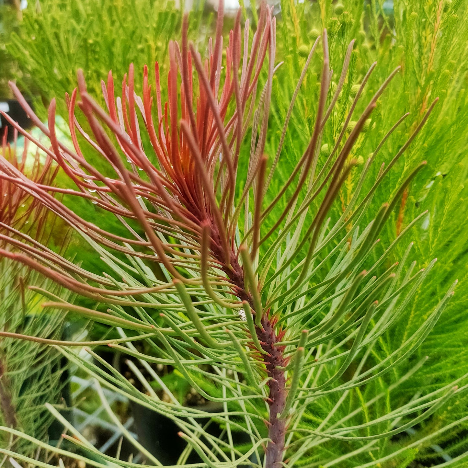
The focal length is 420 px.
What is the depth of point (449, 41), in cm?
33.5
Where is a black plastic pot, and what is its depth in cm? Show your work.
Location: (165, 433)
Edges: (133, 428), (218, 435)
Size in pixels = sqrt((218 - 133)^2 + (435 - 428)^2) = 85 px
Actual size ≈ 10.5 cm
Distance = focal length * actual size / size in pixels = 420 * 10.5 / 85 = 51.9 cm
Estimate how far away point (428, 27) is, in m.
0.34
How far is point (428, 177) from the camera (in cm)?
36.7
